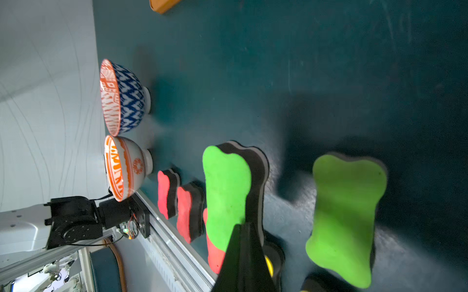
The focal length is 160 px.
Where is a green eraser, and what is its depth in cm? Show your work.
Location: (350, 179)
Edge pixels: (336, 272), (352, 158)
Apparent size = √((352 − 336)² + (272 − 158)²) = 115 px
Actual size ≈ 6.8 cm
Depth = focal length × actual size / apparent size = 160 × 6.8 / 115 = 9.5 cm
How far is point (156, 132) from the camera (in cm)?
29.6
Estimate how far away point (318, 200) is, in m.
0.104
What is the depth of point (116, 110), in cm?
30.7
